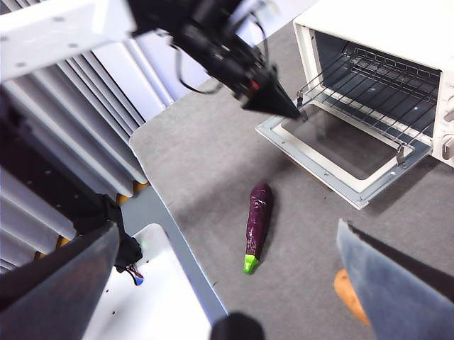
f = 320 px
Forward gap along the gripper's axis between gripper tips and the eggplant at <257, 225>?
Approx. 0.379 metres.

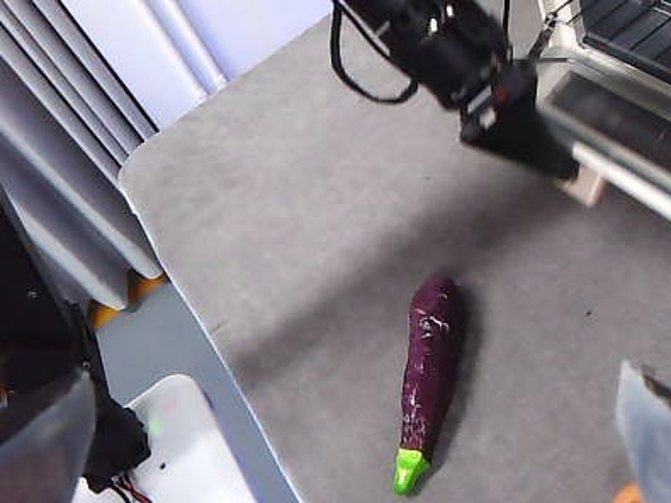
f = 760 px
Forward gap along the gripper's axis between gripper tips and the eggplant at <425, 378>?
Approx. 0.380 metres.

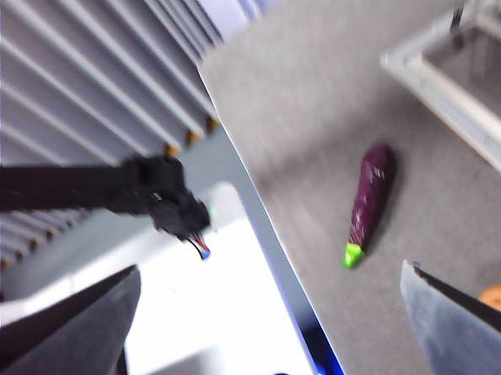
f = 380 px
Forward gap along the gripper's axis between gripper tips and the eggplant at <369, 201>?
Approx. 0.332 metres.

